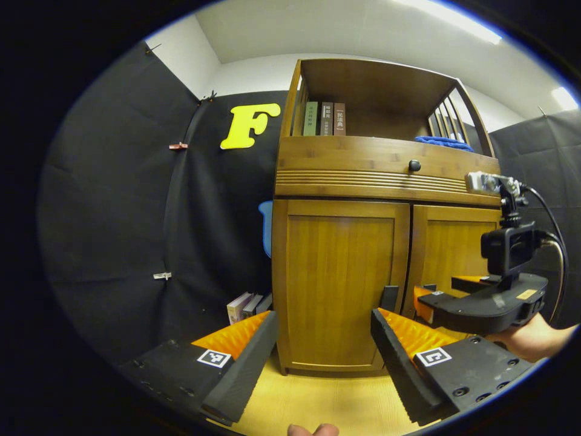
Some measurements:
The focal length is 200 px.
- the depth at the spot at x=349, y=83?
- approx. 57.3 centimetres
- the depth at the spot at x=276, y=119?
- approx. 90.8 centimetres
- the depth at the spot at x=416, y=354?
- approx. 5.7 centimetres
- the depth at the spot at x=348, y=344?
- approx. 36.0 centimetres
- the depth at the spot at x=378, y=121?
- approx. 73.8 centimetres
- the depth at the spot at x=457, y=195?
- approx. 29.8 centimetres
